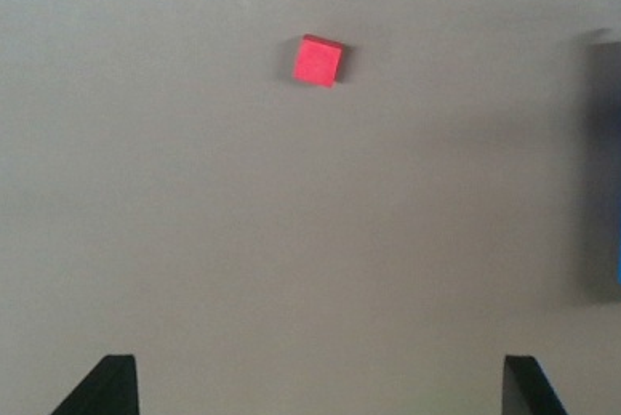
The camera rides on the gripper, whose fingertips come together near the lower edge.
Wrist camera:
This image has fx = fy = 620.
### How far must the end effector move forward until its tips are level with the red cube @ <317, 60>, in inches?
15.1

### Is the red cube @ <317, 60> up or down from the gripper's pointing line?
up

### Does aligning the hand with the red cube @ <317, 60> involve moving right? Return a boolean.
False

